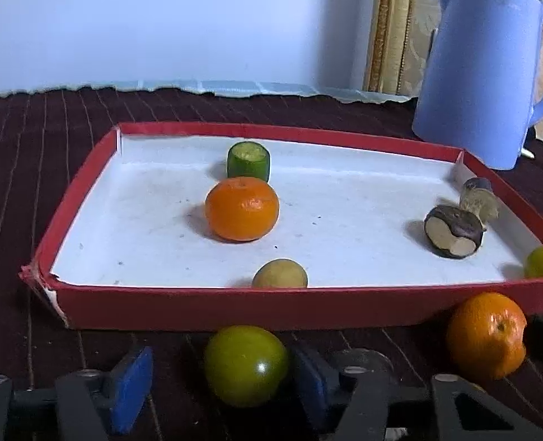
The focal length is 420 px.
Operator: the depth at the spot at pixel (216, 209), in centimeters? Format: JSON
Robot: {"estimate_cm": 24.2}
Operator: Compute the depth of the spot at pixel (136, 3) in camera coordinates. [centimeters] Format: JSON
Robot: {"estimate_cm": 75.3}
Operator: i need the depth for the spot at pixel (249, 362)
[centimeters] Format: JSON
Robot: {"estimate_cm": 13.2}
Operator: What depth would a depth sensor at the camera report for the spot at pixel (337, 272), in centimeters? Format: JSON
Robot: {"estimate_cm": 23.8}
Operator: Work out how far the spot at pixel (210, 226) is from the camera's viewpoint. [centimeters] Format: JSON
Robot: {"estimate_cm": 26.2}
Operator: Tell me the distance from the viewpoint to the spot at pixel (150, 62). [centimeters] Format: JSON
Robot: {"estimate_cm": 82.4}
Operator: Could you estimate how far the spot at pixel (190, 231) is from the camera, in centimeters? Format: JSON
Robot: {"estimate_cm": 25.6}
